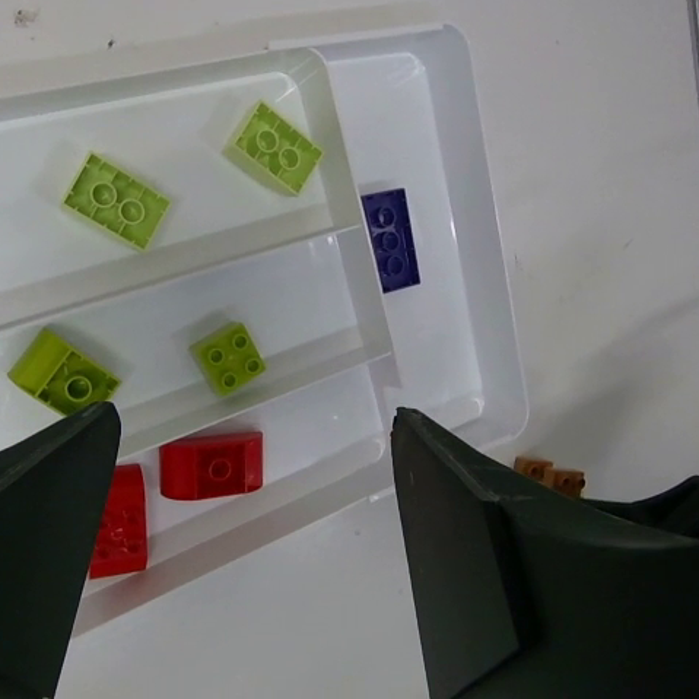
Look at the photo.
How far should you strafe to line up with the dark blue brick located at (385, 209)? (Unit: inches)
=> My estimate is 3.1 in to the right.
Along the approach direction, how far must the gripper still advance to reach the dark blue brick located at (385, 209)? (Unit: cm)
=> Roughly 22.6 cm.
